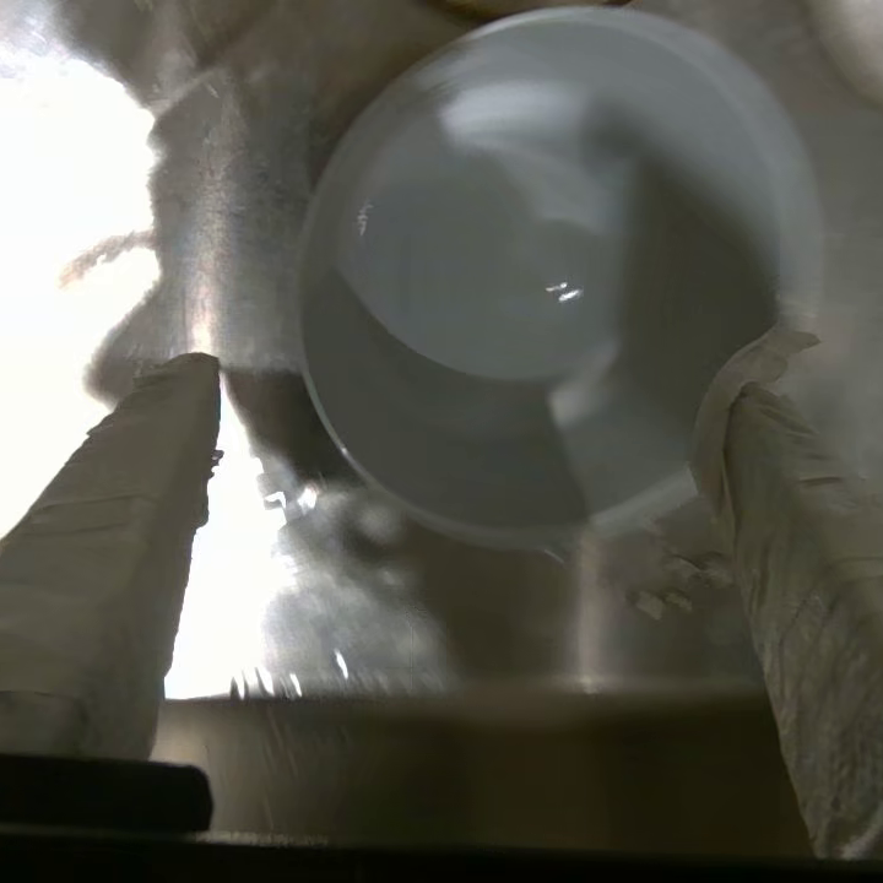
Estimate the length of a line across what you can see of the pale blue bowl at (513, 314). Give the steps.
Actual size ≈ 15.5 cm
Opposite edges: (382, 487), (718, 46)
Size in the image = √((718 - 382)² + (487 - 46)²) = 554 px
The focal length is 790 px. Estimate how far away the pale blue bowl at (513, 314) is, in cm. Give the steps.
Depth = focal length × actual size / size in the image = 790 × 15.5 / 554 = 22.1 cm
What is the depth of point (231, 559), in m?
0.244
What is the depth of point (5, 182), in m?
0.197
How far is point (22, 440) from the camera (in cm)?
22.0
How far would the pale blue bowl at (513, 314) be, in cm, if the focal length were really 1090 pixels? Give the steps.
Depth = focal length × actual size / size in the image = 1090 × 15.5 / 554 = 30.5 cm
